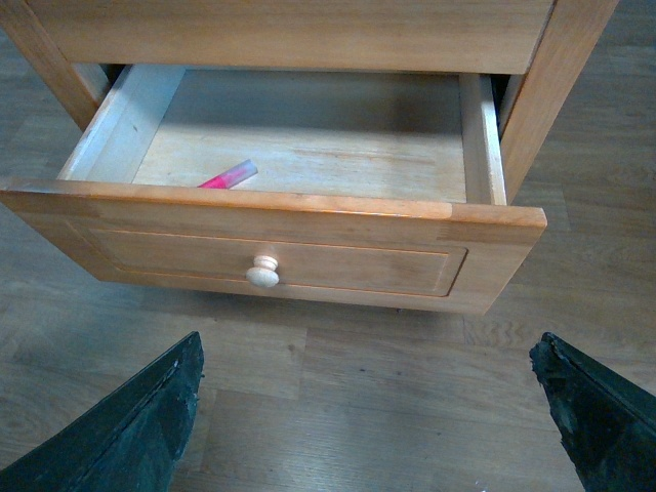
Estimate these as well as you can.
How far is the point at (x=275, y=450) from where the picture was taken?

55.0 cm

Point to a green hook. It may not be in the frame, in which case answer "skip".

skip

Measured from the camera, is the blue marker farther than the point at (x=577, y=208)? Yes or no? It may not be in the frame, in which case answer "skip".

skip

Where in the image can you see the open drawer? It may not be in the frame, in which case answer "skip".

(x=309, y=208)

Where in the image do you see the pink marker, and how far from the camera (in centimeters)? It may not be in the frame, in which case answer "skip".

(x=228, y=177), 38.7 cm

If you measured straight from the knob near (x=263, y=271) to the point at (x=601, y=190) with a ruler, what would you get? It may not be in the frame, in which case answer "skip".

71.4 cm

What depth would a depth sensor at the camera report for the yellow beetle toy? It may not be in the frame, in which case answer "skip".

skip

